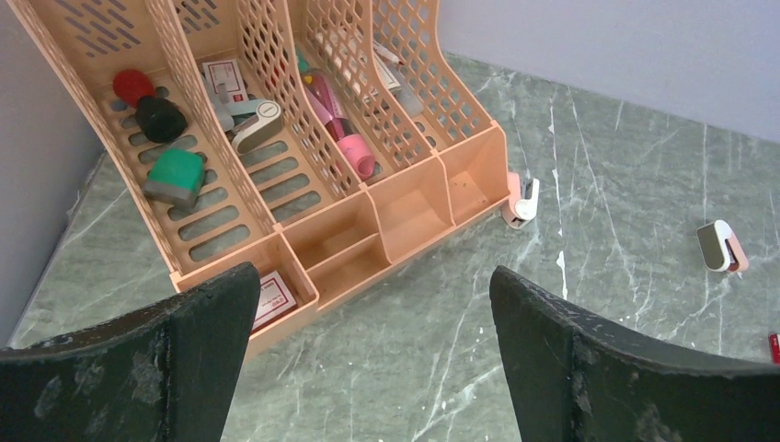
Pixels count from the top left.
Could you figure out which of the pink stapler @ [721, 249] and the organizer is farther away? Reply in plain English. -> Comparing the organizer and the pink stapler @ [721, 249], the more distant object is the pink stapler.
How long is the pink stapler @ [721, 249]? Reply in plain English. -> Along its longest axis, the pink stapler @ [721, 249] measures 65 mm.
